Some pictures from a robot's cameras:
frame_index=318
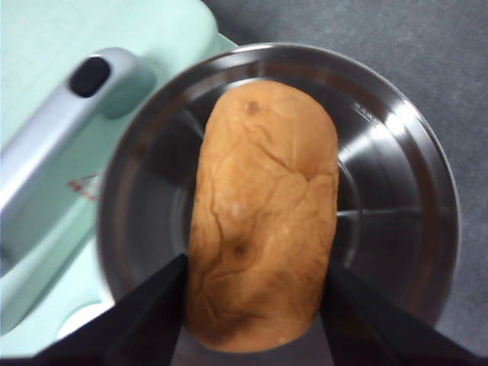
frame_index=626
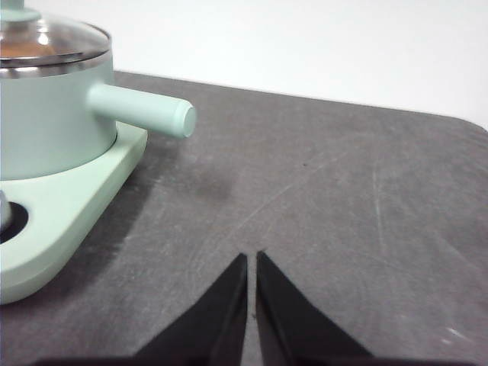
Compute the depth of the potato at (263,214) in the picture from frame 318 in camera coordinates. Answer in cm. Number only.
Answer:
9.8
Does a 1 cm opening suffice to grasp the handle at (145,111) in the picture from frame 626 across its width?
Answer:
no
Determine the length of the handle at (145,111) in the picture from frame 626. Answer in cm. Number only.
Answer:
8.7
